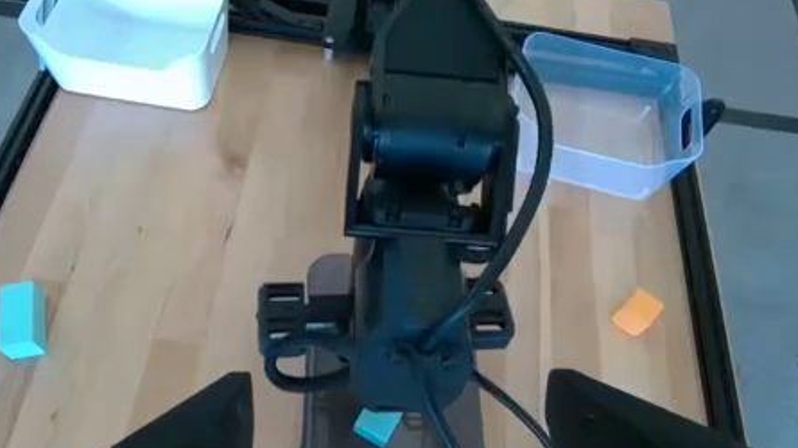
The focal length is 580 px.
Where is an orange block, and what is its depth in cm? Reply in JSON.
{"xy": [642, 307], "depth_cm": 56.6}
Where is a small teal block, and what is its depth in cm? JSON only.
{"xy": [20, 334], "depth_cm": 50.7}
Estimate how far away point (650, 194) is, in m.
0.652
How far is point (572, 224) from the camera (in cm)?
63.9
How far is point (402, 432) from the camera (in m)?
0.522
